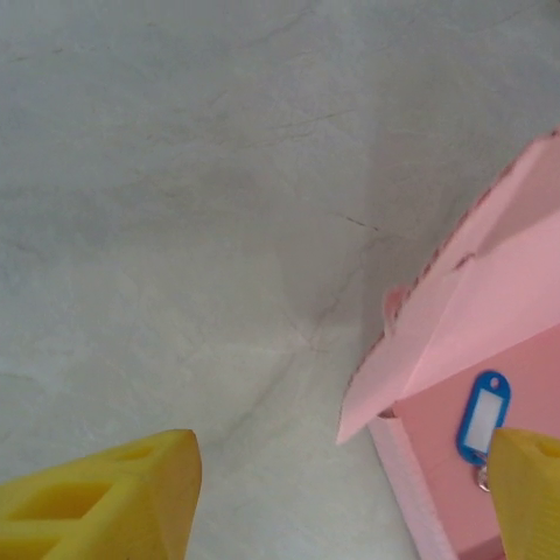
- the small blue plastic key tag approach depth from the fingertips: 4.6 inches
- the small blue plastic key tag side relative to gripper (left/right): Right
